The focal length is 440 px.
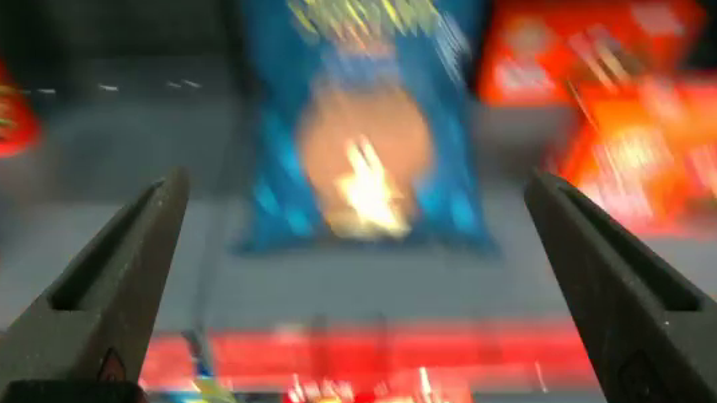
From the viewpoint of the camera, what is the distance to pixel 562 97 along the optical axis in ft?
1.539

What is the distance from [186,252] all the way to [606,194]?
31.7 cm

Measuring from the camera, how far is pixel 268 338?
295 millimetres

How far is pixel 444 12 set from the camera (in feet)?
0.823

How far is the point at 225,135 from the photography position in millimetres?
443

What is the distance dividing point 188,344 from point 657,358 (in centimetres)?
28.8

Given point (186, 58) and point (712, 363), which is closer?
point (712, 363)

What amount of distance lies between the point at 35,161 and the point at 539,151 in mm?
502

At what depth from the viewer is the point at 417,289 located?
1.050 feet

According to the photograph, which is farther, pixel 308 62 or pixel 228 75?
pixel 228 75

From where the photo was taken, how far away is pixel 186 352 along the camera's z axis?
11.79 inches

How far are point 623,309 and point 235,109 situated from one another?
17.68 inches

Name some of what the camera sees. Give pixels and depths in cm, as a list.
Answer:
- blue chip bag (363, 111): 26.7 cm

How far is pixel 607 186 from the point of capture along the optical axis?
31.5cm

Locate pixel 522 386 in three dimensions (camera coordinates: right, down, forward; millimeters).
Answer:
(112, 128, 311)

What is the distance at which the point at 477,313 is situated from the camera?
308 mm

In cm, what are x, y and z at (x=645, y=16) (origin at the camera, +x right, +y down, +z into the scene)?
(26.3, -17.1, 41.3)

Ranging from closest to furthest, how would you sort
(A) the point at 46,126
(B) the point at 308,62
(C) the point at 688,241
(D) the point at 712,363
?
(D) the point at 712,363 → (B) the point at 308,62 → (C) the point at 688,241 → (A) the point at 46,126
